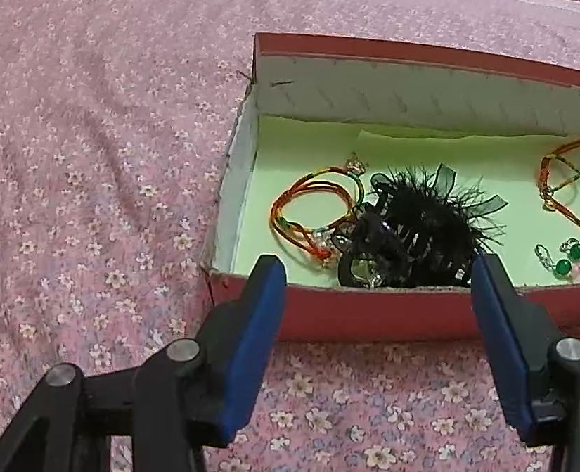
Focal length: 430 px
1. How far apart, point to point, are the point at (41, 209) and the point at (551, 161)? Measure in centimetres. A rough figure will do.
Roughly 37 centimetres.
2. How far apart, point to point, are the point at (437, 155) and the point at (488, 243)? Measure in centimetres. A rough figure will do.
Roughly 8 centimetres.
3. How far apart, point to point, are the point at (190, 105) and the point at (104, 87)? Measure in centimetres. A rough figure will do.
Roughly 11 centimetres.
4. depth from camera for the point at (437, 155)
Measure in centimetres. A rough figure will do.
29 centimetres from the camera.
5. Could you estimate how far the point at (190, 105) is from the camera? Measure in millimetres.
Approximately 350 millimetres.
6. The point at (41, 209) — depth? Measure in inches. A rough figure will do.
Its depth is about 10 inches.
